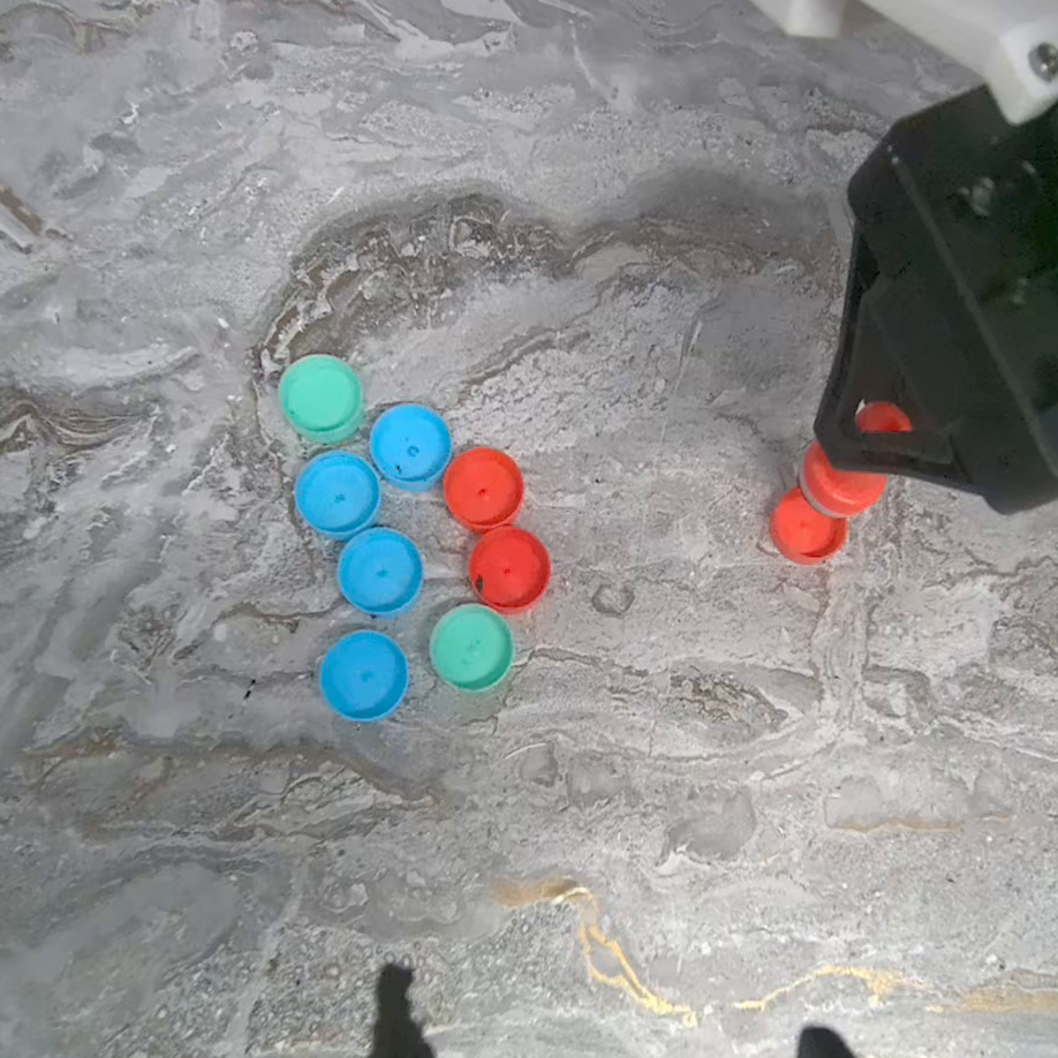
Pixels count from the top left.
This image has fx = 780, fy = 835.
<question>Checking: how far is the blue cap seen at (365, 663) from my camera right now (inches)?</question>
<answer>about 9.4 inches</answer>
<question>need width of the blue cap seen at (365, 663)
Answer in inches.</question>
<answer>about 1.0 inches</answer>
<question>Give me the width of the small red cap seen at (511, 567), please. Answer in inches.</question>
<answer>about 1.0 inches</answer>
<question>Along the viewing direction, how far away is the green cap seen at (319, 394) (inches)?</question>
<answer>about 10.1 inches</answer>
